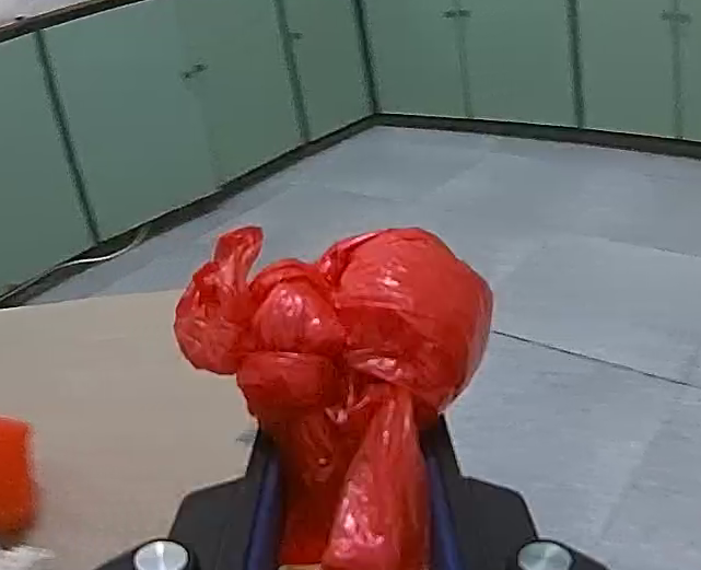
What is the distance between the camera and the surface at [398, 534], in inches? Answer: I'd estimate 3.7 in.
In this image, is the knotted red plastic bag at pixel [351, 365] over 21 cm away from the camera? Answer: No.
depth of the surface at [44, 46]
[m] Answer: That's 1.663 m.
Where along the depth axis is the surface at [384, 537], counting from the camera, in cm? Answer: The depth is 9.4 cm.
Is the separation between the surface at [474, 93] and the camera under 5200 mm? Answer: Yes.
